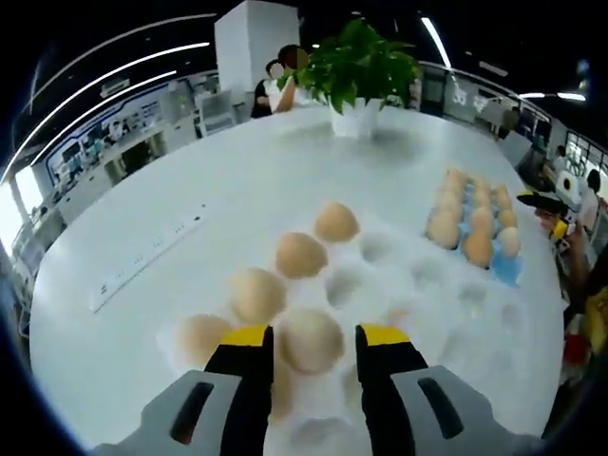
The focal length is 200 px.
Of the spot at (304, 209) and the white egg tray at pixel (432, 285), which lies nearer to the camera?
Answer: The white egg tray at pixel (432, 285)
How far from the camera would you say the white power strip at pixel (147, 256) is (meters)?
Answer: 0.22 meters
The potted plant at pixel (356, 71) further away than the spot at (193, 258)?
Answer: Yep
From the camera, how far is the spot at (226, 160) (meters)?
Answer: 0.45 meters
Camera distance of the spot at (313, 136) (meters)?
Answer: 0.55 meters
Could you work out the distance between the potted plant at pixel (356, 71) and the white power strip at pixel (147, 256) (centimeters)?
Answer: 53 centimeters
